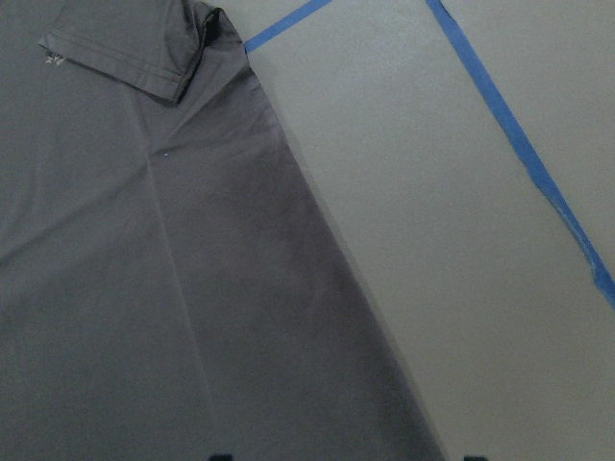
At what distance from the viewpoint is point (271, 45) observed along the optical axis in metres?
0.338

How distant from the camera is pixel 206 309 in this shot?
0.317 m

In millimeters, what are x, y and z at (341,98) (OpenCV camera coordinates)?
(23, -92, 312)

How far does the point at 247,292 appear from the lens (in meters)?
0.309

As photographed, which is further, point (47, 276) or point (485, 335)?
point (47, 276)

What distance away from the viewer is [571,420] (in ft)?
0.777

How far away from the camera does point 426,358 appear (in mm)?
265

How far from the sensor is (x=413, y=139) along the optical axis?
0.952ft

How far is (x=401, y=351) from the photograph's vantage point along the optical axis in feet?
0.888

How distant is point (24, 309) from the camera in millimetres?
371

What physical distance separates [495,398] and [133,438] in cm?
24.7

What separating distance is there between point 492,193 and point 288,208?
0.132 meters

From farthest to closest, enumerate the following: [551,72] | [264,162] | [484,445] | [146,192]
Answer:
[146,192], [264,162], [551,72], [484,445]

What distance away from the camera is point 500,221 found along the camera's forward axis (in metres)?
0.265

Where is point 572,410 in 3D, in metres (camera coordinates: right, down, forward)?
(0.141, 0.098, 0.238)

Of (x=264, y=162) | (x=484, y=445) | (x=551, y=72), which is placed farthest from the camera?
(x=264, y=162)

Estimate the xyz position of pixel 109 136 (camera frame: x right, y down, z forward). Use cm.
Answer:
(-16.8, -7.8, 37.4)

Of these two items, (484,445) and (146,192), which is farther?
(146,192)

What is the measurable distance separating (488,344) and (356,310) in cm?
7.9

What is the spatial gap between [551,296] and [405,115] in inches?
5.58

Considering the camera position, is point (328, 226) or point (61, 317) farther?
point (61, 317)

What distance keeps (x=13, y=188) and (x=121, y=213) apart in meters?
0.127

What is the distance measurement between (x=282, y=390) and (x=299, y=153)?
16.2 cm
